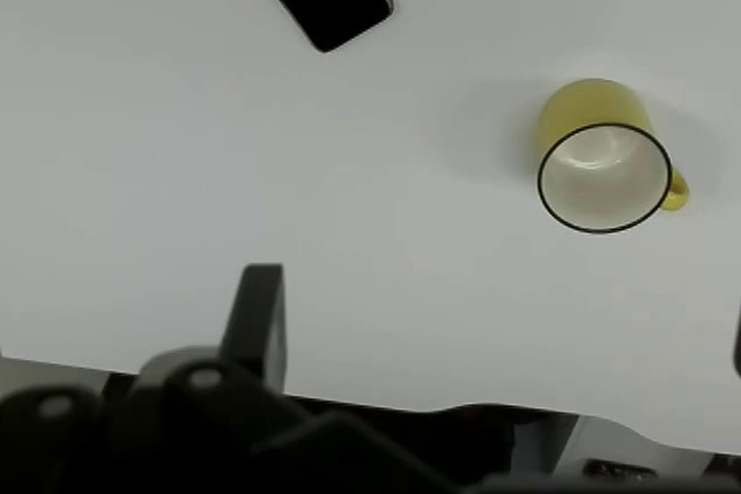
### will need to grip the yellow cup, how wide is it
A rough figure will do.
I'd put it at 10 cm.

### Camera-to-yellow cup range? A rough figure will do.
Looks like 69 cm.

